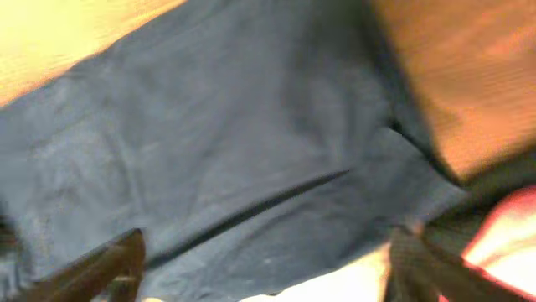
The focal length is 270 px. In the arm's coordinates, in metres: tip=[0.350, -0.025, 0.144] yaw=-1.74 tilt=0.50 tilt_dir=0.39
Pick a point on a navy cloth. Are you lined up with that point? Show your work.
Navy cloth: pixel (219, 151)
Going straight down, the gripper lands at: (315, 187)
Error right in the picture ≈ -0.095 m
Error up in the picture ≈ 0.032 m
Picture right, in the arm's axes = (cos(yaw), sin(yaw)) = (cos(-1.74), sin(-1.74)) = (-0.168, -0.986)
Picture up, in the arm's axes = (-sin(yaw), cos(yaw)) = (0.986, -0.168)
Move = error right × picture right + error up × picture up = -0.095 × (-0.168, -0.986) + 0.032 × (0.986, -0.168) = (0.048, 0.088) m
New position = tip + move = (0.350, -0.025) + (0.048, 0.088) = (0.398, 0.063) m
Distance to move = √(0.048² + 0.088²) = 0.100 m
Lined up (within 0.02 m)? 0.100 ≥ 0.02, so no
